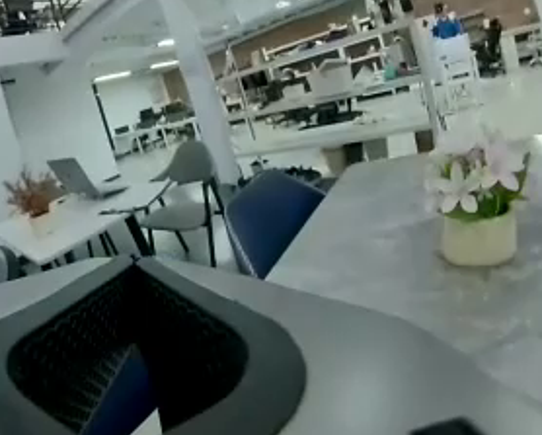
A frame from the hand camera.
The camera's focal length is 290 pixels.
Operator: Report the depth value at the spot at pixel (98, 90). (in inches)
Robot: 196.9
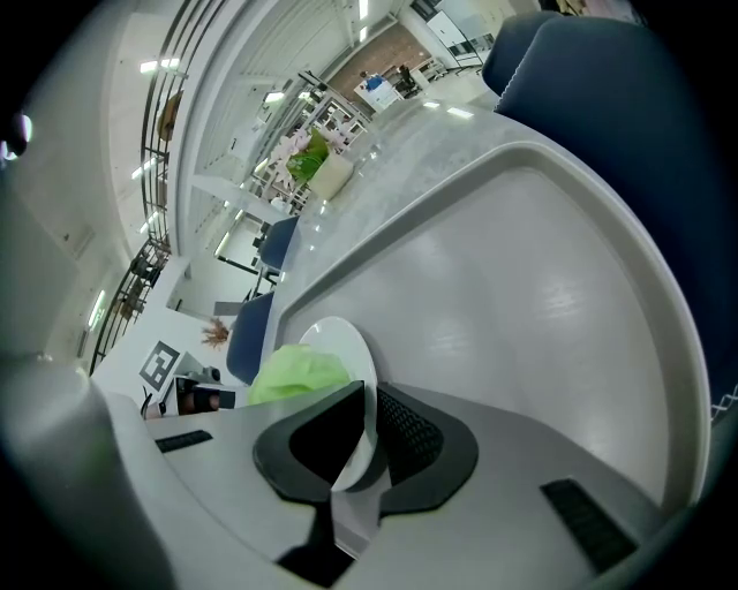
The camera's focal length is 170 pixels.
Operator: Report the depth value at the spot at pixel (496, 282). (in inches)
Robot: 3.4
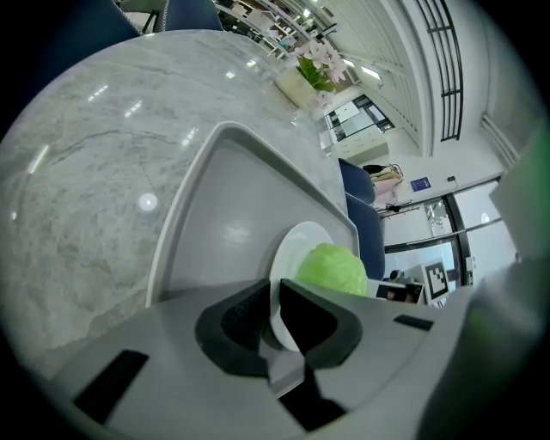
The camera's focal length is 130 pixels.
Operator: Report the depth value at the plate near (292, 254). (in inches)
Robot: 5.0
